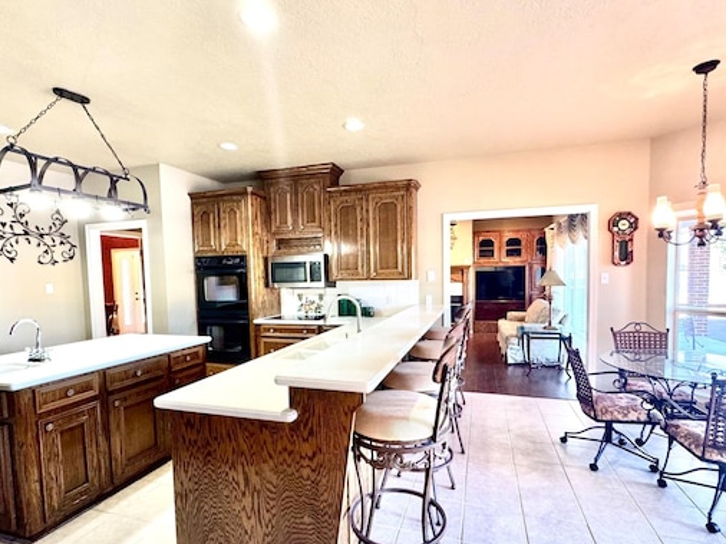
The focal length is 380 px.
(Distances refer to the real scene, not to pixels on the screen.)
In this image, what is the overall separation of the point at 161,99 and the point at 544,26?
2.53 m

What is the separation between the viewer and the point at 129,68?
96.5 inches

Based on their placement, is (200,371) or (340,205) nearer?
(200,371)

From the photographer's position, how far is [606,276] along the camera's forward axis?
4.02 metres

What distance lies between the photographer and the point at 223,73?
2549 mm

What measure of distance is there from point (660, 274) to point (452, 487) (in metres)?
3.08

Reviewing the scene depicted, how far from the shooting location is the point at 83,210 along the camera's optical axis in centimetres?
246

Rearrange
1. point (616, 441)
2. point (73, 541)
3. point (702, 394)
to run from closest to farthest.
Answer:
point (73, 541), point (616, 441), point (702, 394)

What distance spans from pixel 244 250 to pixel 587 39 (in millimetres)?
3652

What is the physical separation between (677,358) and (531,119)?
2202mm

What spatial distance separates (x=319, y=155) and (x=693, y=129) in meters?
3.51

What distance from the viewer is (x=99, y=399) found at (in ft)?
7.38

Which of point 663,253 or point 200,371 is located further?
point 663,253

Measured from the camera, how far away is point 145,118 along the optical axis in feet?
10.5

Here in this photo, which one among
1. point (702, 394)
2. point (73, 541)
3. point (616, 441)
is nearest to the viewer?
point (73, 541)

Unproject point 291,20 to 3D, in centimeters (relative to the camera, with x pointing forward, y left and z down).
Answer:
(205, 36, -126)

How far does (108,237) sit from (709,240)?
27.8 ft

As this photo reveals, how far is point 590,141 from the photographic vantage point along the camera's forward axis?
392 centimetres

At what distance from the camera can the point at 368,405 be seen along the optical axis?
1718 millimetres

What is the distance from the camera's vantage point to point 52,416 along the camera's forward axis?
6.57 ft

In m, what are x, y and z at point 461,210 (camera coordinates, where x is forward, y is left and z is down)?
(4.42, -1.12, -0.68)

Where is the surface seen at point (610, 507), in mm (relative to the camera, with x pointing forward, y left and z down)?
(2111, -1429, 1362)

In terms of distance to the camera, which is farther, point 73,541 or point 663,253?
point 663,253
